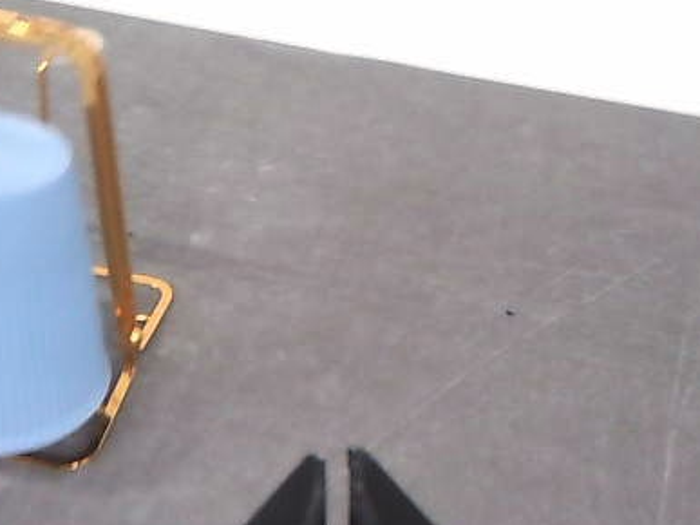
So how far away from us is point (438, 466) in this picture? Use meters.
0.373
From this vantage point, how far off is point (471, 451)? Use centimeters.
38.2
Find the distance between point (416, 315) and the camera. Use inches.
17.8
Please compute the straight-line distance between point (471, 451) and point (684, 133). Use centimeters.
38.5
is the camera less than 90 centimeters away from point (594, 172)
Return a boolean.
true
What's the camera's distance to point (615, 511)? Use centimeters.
36.4
